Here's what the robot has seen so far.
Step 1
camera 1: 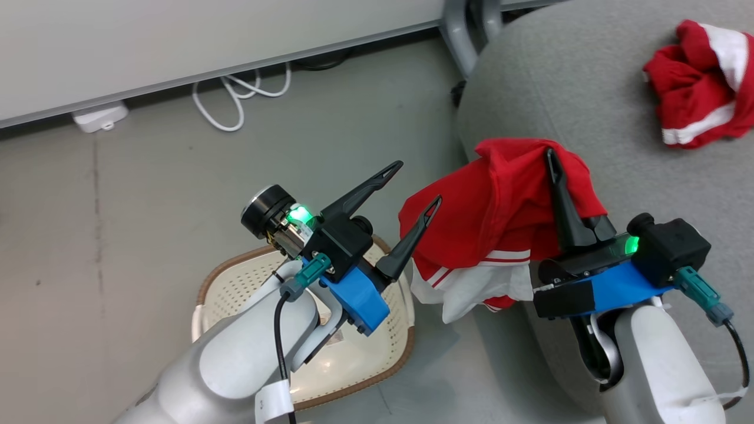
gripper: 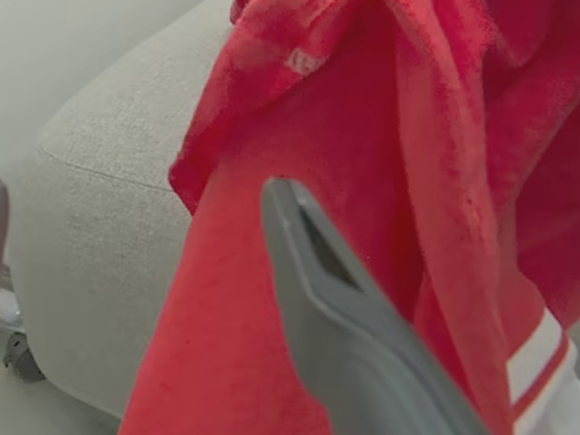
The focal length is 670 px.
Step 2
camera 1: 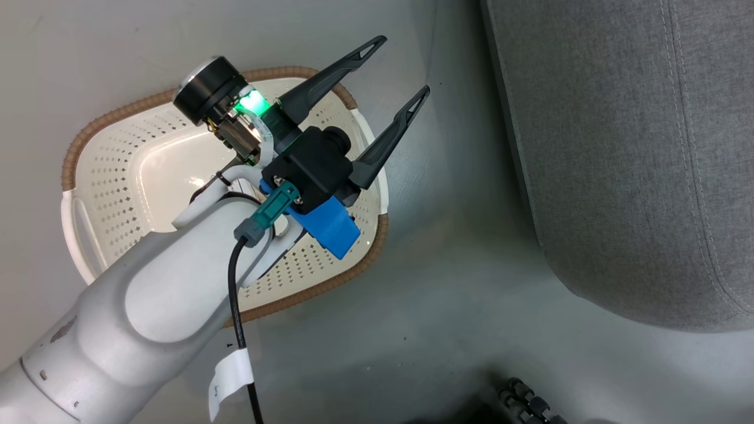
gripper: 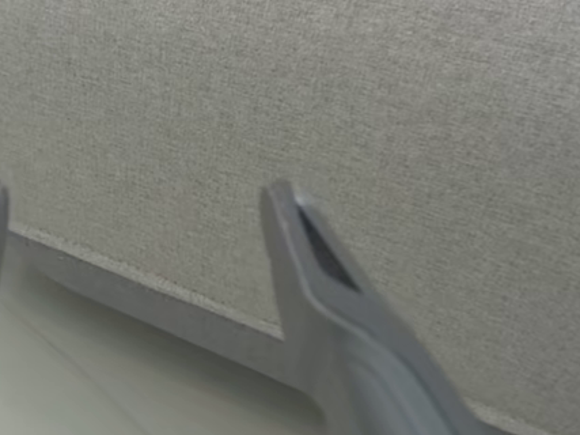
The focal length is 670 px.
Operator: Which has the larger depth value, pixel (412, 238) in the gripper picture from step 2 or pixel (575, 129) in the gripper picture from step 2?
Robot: Pixel (412, 238) in the gripper picture from step 2
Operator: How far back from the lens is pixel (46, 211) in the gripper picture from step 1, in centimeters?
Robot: Roughly 47.3 centimeters
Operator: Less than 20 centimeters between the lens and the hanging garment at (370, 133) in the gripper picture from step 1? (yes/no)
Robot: Yes
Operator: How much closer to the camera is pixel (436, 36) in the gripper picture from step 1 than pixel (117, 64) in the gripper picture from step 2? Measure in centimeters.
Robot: 18.4 centimeters
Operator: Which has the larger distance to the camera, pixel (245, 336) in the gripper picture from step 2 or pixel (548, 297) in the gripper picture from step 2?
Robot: Pixel (245, 336) in the gripper picture from step 2
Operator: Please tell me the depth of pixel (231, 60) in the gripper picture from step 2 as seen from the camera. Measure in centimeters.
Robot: Roughly 29.2 centimeters
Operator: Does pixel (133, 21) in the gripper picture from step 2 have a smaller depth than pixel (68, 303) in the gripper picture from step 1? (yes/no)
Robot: Yes
